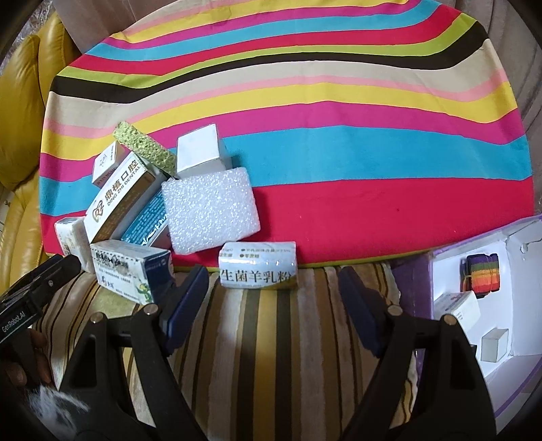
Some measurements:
After a pan to centre the purple-edged tray at (417, 288) that stops halfway, on which side of centre does the purple-edged tray at (417, 288) remain, left or right? Return JSON.

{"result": "right"}

After the wrist spins the camera 360 degrees about its viewing axis, where does the purple-edged tray at (417, 288) appear, right or left? Return JSON.

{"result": "right"}

